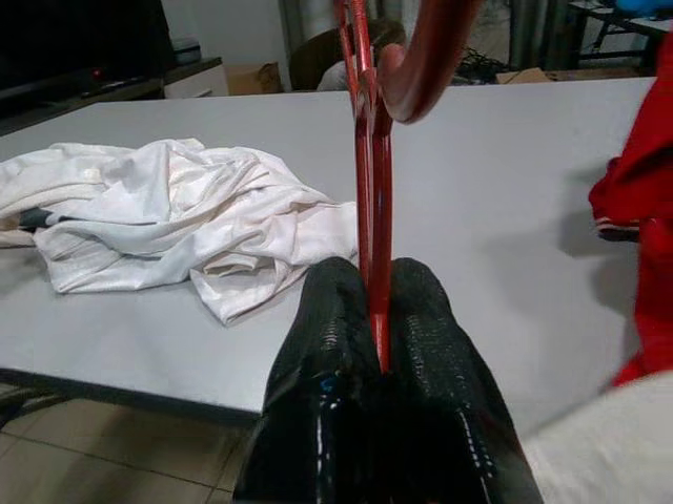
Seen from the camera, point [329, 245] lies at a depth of 30 centimetres.
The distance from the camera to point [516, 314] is 25 centimetres.
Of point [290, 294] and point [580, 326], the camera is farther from point [290, 294].
